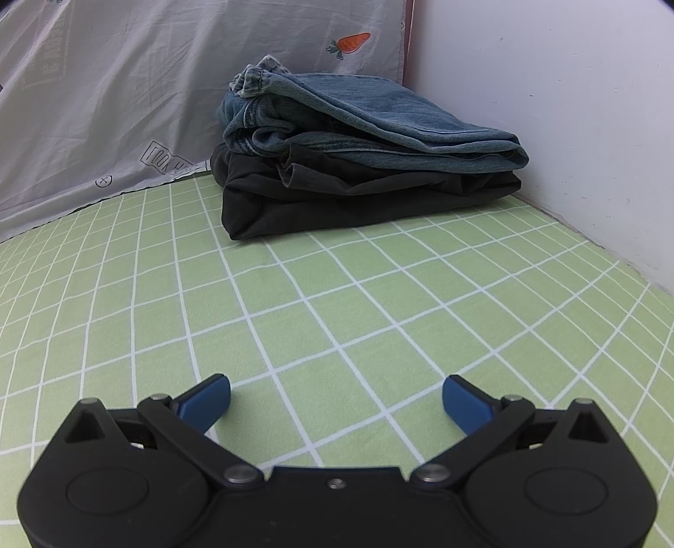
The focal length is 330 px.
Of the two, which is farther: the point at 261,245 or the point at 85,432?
the point at 261,245

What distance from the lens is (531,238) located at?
0.28m

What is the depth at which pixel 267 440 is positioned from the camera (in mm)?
124

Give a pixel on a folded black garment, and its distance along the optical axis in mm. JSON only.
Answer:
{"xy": [354, 200], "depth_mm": 277}

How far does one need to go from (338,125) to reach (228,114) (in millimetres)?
107

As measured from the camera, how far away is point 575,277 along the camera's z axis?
0.23 metres

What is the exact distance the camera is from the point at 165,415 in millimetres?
71

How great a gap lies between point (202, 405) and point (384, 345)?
0.333ft

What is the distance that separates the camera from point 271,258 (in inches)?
9.56

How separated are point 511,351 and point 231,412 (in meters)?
0.15

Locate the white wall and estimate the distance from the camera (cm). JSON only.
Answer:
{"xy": [574, 103], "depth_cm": 26.0}

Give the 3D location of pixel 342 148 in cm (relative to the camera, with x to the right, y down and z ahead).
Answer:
(0.4, -10.5, 26.3)

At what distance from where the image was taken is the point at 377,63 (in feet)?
1.44

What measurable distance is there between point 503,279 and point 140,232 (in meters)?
0.33

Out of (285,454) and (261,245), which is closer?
(285,454)

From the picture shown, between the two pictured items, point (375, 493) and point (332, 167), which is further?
point (332, 167)

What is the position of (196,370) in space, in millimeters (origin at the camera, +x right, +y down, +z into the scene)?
(-73, 49, 154)

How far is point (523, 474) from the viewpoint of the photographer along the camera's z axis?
0.152 ft

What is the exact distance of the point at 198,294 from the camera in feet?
0.68
